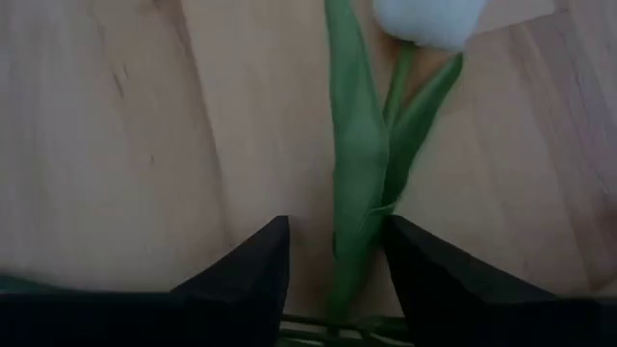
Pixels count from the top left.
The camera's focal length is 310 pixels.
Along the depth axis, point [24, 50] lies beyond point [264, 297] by 44 mm.
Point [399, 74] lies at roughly 100 mm from the camera.
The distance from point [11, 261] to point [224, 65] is 101 mm.
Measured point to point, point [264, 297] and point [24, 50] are 127 mm apart.
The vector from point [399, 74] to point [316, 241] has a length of 59 mm.
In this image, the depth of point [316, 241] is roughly 99 mm.
